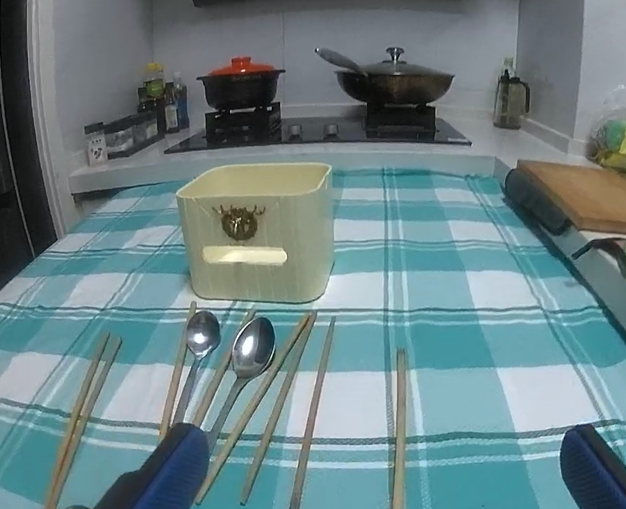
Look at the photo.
Check whether the distance from the camera to the surface at (99, 218) exceeds 200 centimeters.

No

From where this photo was taken, how far away is the checked counter at (460, 263)? Answer in cm.

About 51.5 centimeters

What's the straight distance from the cream utensil box at (258, 236) over to the checked counter at (460, 263)? Answer in cm.

About 25.4 centimeters

